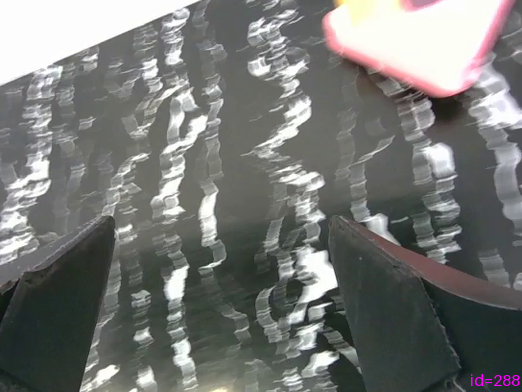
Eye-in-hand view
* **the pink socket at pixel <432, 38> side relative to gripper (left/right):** right
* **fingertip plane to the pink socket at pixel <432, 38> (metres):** 0.181
